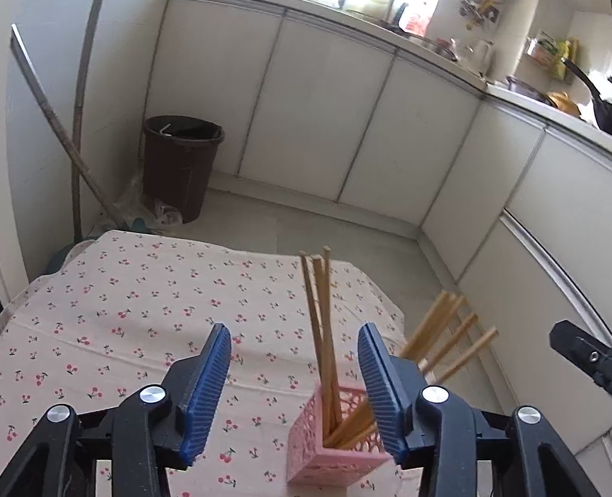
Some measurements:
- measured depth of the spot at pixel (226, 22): 866 millimeters
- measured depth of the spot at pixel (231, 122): 1075 millimeters
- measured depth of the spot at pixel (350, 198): 1303 millimeters
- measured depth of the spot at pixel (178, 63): 929 millimeters
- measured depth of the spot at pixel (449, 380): 814 millimeters
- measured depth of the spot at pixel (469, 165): 1125 millimeters
